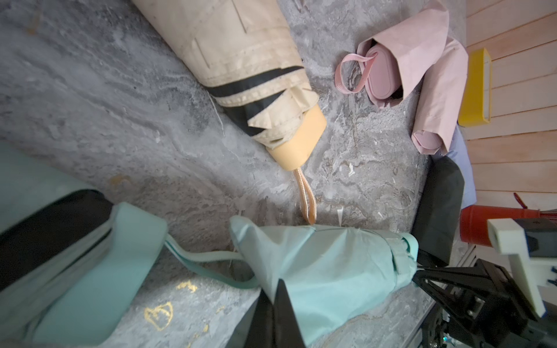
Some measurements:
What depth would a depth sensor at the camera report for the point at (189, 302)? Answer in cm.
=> 12.0 cm
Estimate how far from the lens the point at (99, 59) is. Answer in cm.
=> 9.4 cm
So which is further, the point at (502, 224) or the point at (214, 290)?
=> The point at (502, 224)
